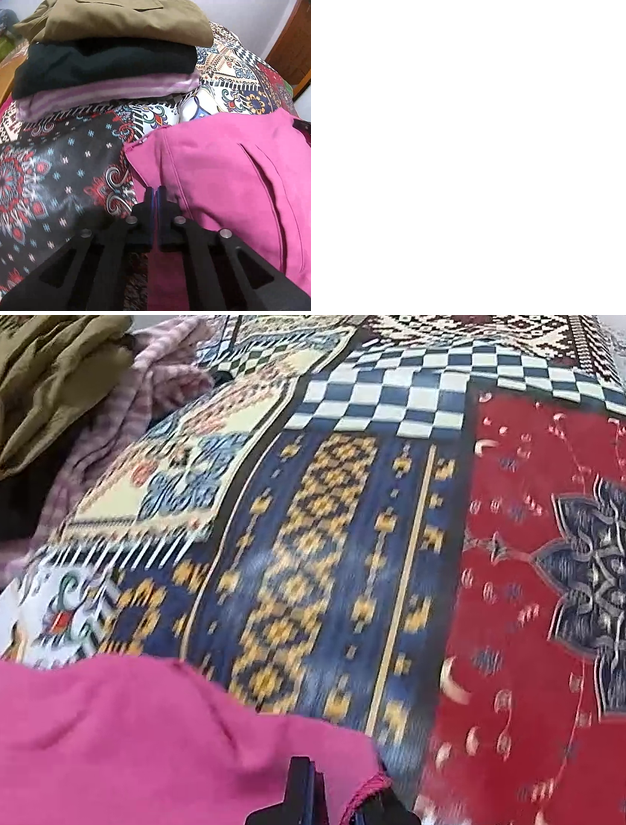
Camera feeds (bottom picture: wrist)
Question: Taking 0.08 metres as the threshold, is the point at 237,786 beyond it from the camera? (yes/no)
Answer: yes

